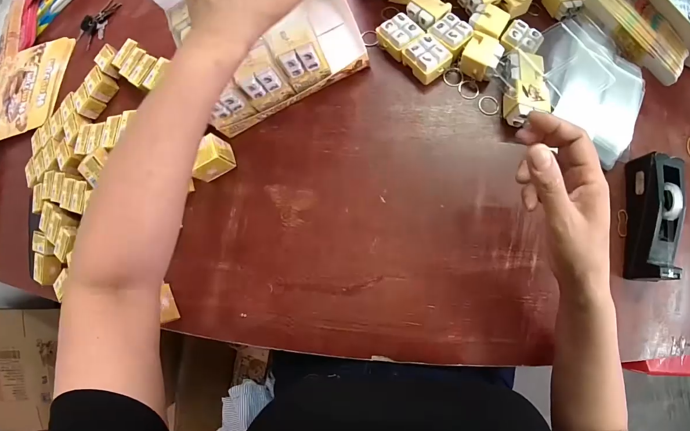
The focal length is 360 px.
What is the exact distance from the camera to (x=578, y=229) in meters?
0.218

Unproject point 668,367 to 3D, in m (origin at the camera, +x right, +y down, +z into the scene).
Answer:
(0.671, 0.294, 0.456)

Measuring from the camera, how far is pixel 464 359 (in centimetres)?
36.7

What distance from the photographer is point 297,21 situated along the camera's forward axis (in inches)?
13.74

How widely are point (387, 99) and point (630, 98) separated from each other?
308mm

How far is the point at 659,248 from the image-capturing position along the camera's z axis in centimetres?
29.1

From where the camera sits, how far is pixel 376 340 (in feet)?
1.267

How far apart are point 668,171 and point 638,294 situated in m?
0.162

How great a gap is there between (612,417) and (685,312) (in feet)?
0.760

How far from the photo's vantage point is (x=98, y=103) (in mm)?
473

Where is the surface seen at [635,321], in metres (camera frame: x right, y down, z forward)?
(0.381, 0.129, 0.337)

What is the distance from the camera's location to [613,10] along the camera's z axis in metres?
0.298

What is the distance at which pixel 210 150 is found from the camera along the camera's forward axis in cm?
38.9

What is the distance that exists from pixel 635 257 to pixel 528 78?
0.246 meters

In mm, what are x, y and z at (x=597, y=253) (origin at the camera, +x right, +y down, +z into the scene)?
(192, 25, 221)

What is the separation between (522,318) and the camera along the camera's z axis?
35.6 centimetres

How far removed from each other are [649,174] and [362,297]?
373 mm

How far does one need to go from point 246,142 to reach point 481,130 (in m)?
0.288
